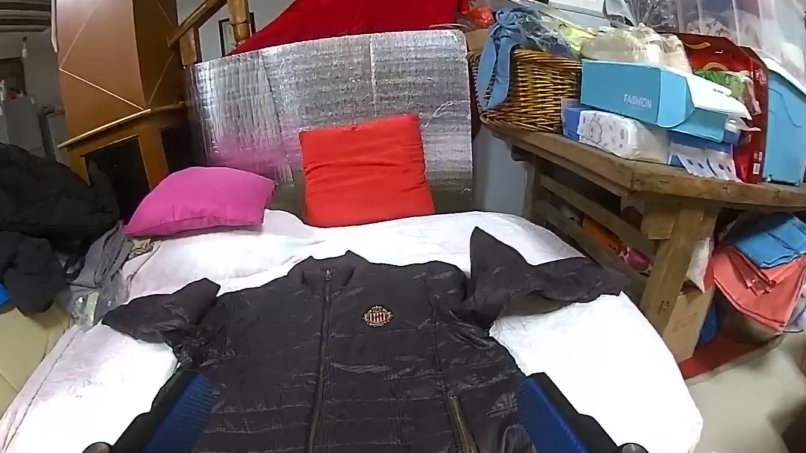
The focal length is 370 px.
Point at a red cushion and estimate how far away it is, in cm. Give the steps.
Position in the image: (366, 170)
Endpoints: (304, 180), (424, 163)
Size in pixels = sqrt((424 - 304)^2 + (180 - 163)^2) = 121 px
Physical size: about 38.4 cm
Distance = focal length * physical size / size in pixels = 370 * 38.4 / 121 = 117.4 cm
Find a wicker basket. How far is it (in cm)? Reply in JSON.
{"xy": [540, 80], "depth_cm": 74.3}
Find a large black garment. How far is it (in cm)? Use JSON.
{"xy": [363, 446], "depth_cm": 34.1}
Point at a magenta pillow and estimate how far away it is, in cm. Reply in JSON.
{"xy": [200, 197], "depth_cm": 87.2}
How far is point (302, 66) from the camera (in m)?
1.100
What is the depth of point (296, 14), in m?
1.025
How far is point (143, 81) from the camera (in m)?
0.914
